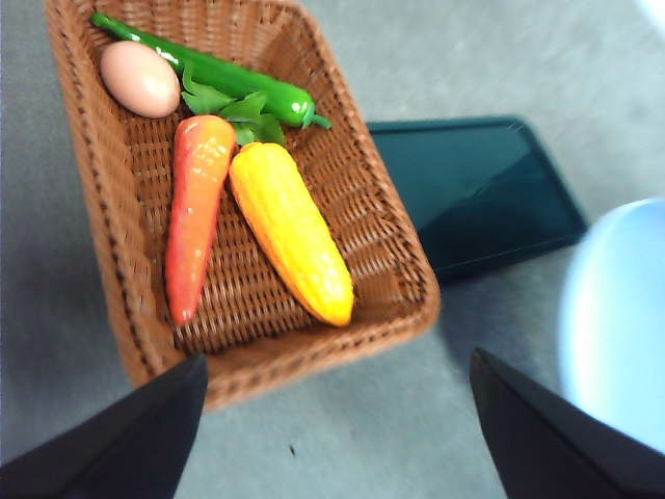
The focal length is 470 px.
Judging by the image, how wide do you think the orange-yellow cob is? I need it in inches. Return JSON.
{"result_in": 1.8}
Could you tell me how long the orange-yellow cob is in the real world? I need it in inches. Return JSON.
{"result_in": 5.3}
Depth of the orange-yellow cob from the viewer? I need it in inches. Return JSON.
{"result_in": 12.1}
